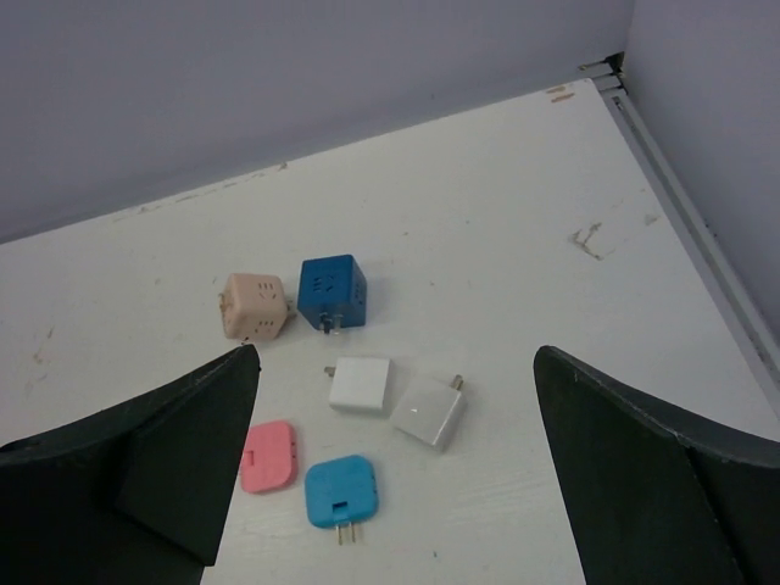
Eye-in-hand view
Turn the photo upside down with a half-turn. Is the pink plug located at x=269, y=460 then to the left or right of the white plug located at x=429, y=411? right
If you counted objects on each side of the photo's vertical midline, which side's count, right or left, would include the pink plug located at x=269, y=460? left
